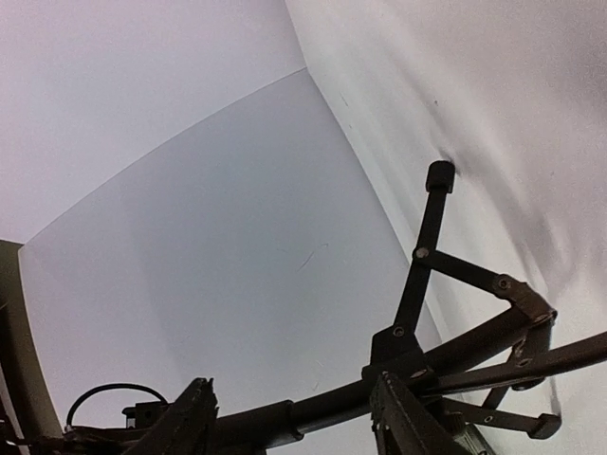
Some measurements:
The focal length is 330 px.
**What depth does the camera see the spot at x=302, y=350 at?**
around 52.8 cm

**Ranking the spot at x=227, y=232 and the spot at x=528, y=226 by distance from the camera, which comes out farther?**
the spot at x=227, y=232

**Distance of the spot at x=288, y=373 relative to the spot at x=542, y=223?**
around 50.4 cm

**Of the spot at x=449, y=27 and the spot at x=288, y=373, which lies nearer to the camera?**
the spot at x=449, y=27

**Give me the range from the camera to the spot at x=542, y=223.**
around 10.4 cm

**Looking at this photo, what's the depth of the spot at x=561, y=141?**
around 7.6 cm

